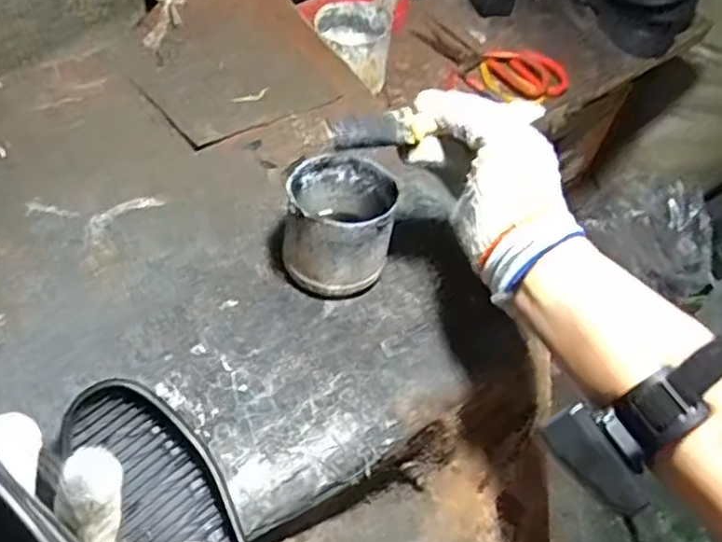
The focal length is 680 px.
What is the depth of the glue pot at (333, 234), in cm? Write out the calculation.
Opposite edges: (340, 154), (340, 297)
Physical size across the line of sight ~ 12.2 cm
Apparent size = 297 - 154 = 143 px
Depth = focal length * physical size / apparent size = 680 * 12.2 / 143 = 58.0 cm
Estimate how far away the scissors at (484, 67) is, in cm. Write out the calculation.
Opposite edges: (413, 33), (568, 81)
Physical size across the line of sight ~ 20.6 cm
Apparent size = sqrt((568 - 413)**2 + (81 - 33)**2) = 162 px
Depth = focal length * physical size / apparent size = 680 * 20.6 / 162 = 86.5 cm
